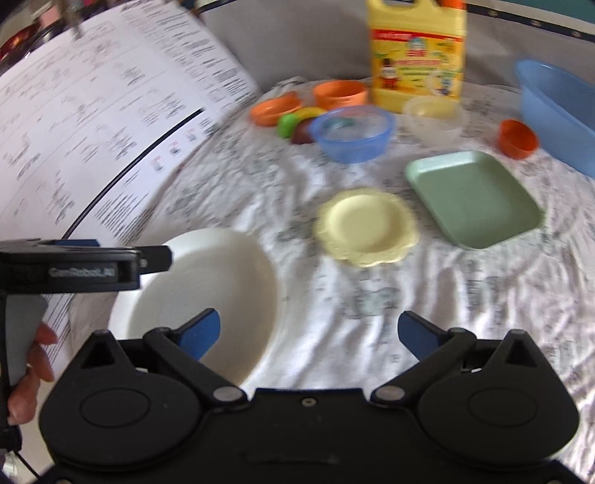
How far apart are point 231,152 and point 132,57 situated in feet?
1.194

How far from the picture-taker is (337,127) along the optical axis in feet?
1.153

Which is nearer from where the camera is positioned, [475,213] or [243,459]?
[243,459]

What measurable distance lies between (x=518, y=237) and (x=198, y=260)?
339mm

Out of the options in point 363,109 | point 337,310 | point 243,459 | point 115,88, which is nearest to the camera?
point 243,459

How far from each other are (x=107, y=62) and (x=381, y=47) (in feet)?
1.763

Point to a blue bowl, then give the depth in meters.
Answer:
(353, 132), 0.373 meters

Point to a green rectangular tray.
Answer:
(472, 197)

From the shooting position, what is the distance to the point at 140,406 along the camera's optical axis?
1.76 inches

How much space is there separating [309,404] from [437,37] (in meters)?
0.444

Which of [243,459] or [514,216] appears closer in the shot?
[243,459]

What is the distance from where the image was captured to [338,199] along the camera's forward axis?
11.23 inches

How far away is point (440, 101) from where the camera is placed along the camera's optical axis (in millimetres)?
350

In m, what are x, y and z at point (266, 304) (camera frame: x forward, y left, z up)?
(0.219, 0.034, -0.047)

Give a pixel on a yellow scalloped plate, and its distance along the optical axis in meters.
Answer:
[366,227], 0.266 meters

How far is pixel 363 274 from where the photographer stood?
0.237 m

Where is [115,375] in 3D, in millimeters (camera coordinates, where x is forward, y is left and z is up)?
(52, 49, -33)

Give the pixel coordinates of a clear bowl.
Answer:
(433,112)

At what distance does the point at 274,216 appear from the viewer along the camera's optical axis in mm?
302

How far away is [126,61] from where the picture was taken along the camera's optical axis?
0.391 meters

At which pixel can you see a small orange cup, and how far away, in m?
(517,138), 0.299 m

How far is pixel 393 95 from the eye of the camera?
1.276 ft
